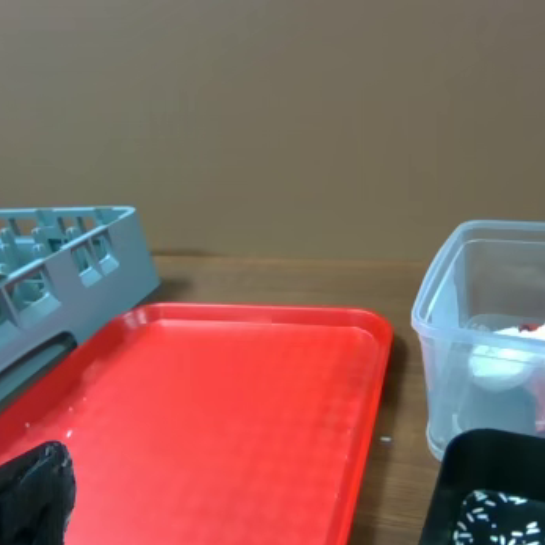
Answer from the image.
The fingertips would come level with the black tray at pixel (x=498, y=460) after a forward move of 0.16 m.
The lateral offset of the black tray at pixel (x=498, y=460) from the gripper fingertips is 0.11 m right.
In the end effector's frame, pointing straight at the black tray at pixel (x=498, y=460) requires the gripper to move down.
